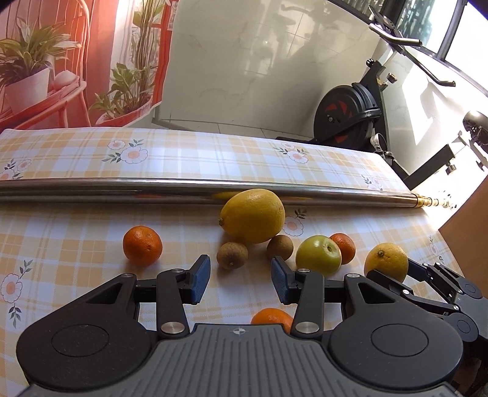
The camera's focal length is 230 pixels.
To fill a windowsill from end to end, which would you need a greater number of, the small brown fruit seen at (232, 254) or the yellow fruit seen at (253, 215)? the small brown fruit
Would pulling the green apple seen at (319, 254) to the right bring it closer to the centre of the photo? no
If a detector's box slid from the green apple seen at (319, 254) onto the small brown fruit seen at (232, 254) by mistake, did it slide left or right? left
